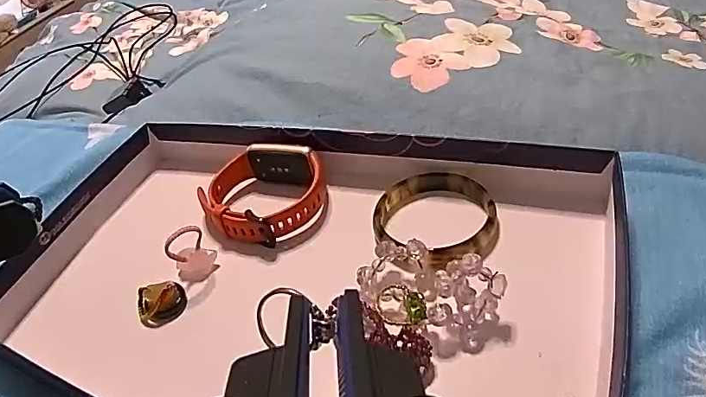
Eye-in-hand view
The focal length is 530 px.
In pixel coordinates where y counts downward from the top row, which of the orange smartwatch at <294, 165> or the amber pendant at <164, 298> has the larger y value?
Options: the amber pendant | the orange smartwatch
the amber pendant
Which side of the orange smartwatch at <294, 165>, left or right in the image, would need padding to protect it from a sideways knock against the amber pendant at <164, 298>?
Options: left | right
left
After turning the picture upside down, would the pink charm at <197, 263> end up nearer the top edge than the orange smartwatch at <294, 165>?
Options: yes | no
yes
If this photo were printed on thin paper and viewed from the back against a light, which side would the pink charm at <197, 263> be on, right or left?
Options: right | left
right
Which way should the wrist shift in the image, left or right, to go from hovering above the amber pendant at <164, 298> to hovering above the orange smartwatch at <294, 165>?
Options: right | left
right
